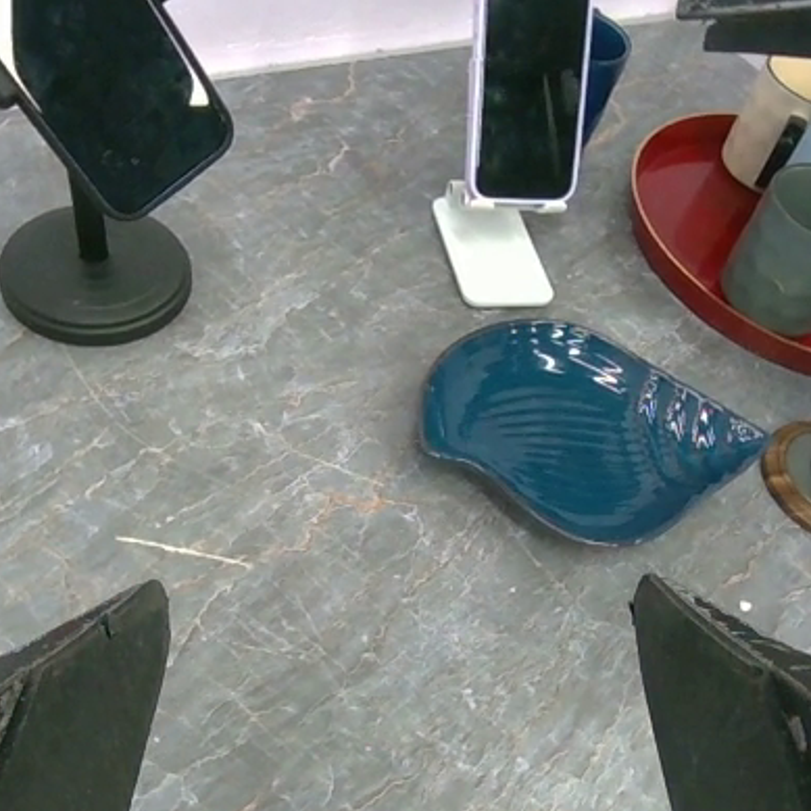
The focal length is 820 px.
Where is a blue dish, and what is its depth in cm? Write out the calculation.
Location: (580, 430)
Edges: (443, 354), (695, 501)
Span in pixels = √((695 − 443)² + (501 − 354)²) = 292 px
True span ≈ 16.7 cm
Distance = focal length × true span / span in pixels = 820 × 16.7 / 292 = 46.9 cm
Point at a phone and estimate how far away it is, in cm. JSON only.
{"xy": [534, 34], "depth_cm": 49.4}
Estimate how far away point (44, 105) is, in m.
0.336
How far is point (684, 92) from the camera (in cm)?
77.4
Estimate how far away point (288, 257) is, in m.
0.549
